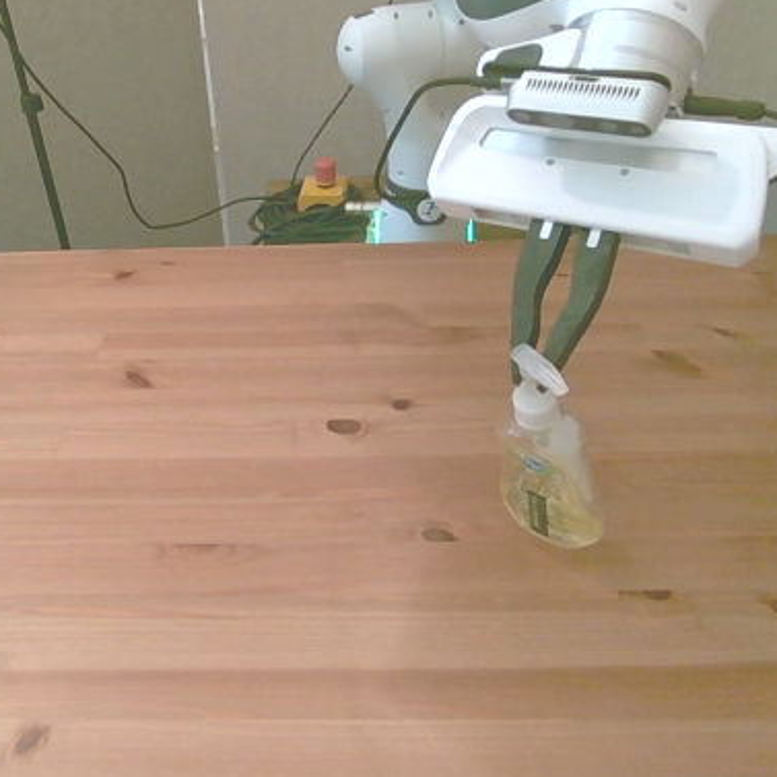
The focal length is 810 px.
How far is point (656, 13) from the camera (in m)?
0.471
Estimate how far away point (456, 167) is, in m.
0.529
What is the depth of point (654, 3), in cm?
47.3
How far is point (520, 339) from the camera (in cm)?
48.3
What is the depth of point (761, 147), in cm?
44.2
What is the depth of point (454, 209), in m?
0.550
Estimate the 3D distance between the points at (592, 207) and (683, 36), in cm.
11.1
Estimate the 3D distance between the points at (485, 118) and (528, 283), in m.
0.117
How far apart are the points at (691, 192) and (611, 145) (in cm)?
5.7
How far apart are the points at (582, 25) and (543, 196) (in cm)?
10.7
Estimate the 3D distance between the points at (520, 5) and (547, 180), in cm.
12.5
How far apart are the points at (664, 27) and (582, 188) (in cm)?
10.2
